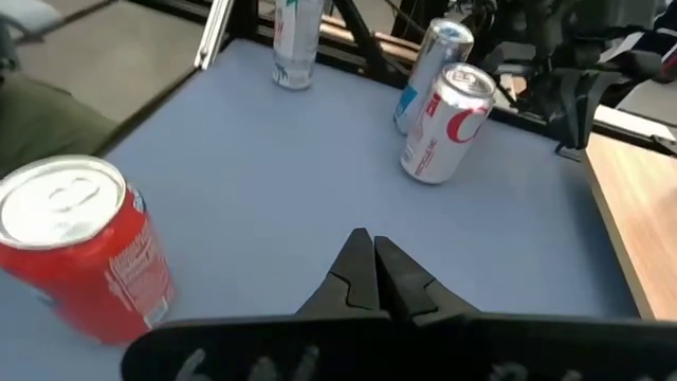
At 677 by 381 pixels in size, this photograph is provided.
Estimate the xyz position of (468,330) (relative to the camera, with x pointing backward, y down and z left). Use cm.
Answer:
(-4.4, 1.8, -1.6)

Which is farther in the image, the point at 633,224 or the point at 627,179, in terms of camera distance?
the point at 627,179

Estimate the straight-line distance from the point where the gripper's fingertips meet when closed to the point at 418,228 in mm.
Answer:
255

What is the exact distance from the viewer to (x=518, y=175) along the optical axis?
448 mm

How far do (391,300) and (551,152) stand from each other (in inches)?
20.66

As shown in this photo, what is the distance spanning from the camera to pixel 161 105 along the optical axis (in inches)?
15.80

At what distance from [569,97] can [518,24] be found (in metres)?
0.117

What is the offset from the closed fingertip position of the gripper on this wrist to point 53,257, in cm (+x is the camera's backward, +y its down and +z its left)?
(-4.2, 1.1, 13.9)

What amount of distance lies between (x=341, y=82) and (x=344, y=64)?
3.8 cm

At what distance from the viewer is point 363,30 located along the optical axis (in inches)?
19.31

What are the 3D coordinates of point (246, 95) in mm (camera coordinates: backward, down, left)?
(-447, -126, 125)

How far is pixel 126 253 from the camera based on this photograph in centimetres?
17.3

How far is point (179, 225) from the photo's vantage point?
30.1 cm

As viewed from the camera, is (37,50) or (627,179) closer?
(627,179)

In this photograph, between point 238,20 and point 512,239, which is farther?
point 238,20

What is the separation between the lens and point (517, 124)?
52.4cm

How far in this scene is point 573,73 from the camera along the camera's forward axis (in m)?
0.358

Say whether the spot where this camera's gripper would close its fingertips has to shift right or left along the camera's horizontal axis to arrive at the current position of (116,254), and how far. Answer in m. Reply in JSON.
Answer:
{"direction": "left", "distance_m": 0.122}

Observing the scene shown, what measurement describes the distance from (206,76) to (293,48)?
0.127 meters

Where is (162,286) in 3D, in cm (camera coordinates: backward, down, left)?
(-22.3, 6.2, 11.8)

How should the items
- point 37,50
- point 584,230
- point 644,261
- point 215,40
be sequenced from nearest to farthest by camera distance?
point 644,261, point 584,230, point 215,40, point 37,50

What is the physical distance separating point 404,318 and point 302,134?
0.365 meters

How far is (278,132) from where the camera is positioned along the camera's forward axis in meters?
0.410

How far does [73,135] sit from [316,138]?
0.254 meters

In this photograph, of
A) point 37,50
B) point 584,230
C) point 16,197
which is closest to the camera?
point 16,197

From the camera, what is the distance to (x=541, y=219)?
0.401 m

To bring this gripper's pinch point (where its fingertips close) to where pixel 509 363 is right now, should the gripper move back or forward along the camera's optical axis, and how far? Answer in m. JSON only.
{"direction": "back", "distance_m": 0.072}
